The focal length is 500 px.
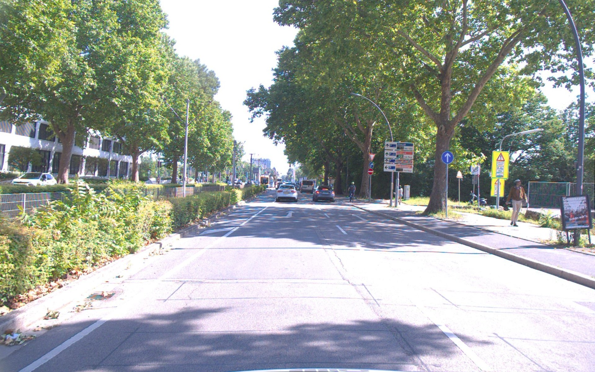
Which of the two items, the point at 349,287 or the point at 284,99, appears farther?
the point at 284,99

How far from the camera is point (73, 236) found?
288 inches

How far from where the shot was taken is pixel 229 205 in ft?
97.4

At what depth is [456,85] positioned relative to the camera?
2694 centimetres

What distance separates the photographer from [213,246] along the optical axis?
12817 mm

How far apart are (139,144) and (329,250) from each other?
61701mm

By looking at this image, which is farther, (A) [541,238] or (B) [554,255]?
(A) [541,238]

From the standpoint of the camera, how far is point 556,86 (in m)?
17.6

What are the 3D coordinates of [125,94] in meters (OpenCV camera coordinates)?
(-16.75, -8.03, 47.49)

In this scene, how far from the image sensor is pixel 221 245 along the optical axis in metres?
12.9

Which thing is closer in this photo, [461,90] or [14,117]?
[461,90]

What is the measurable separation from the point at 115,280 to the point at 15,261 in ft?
9.12

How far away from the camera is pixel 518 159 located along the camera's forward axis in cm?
6021

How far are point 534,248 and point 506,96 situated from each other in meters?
19.5

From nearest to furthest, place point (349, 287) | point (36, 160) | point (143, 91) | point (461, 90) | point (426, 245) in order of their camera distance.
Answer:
point (349, 287) < point (426, 245) < point (461, 90) < point (143, 91) < point (36, 160)

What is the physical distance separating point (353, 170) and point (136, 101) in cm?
3458

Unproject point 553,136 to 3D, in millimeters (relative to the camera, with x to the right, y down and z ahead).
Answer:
(28749, -5063, 57383)

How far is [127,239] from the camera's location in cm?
984

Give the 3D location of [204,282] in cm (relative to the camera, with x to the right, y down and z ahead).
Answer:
(-160, 155, 818)

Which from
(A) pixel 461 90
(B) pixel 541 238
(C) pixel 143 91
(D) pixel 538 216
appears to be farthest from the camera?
(C) pixel 143 91

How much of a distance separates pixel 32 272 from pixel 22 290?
45 centimetres

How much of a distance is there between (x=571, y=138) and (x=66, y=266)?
2774 inches

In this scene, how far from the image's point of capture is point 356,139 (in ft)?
201
